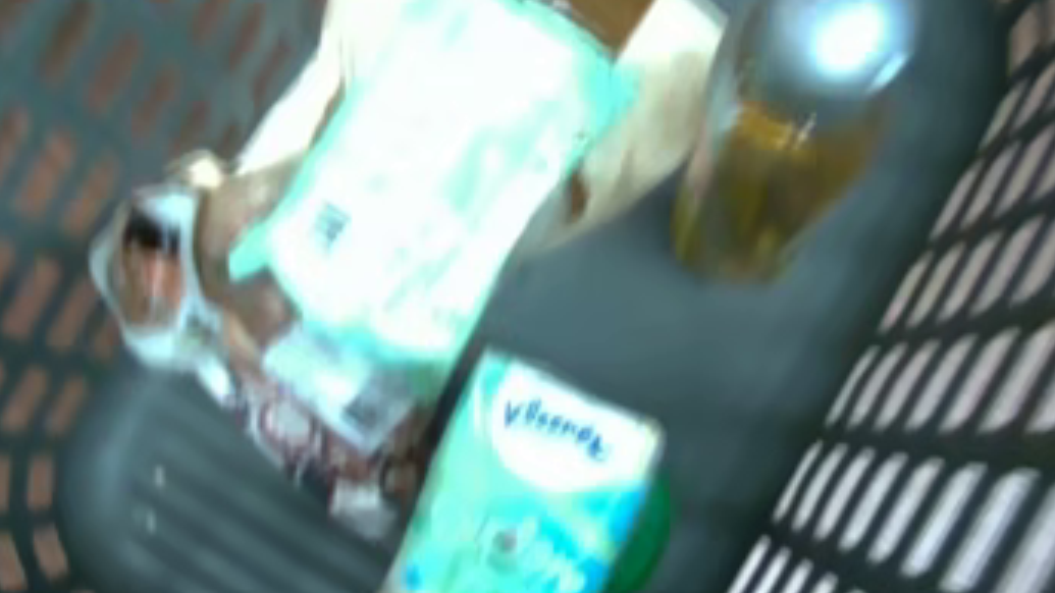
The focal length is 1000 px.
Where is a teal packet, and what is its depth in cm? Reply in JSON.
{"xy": [545, 460], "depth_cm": 24.1}
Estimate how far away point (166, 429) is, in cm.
36.8
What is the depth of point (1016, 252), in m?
0.260
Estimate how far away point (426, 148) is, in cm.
30.6
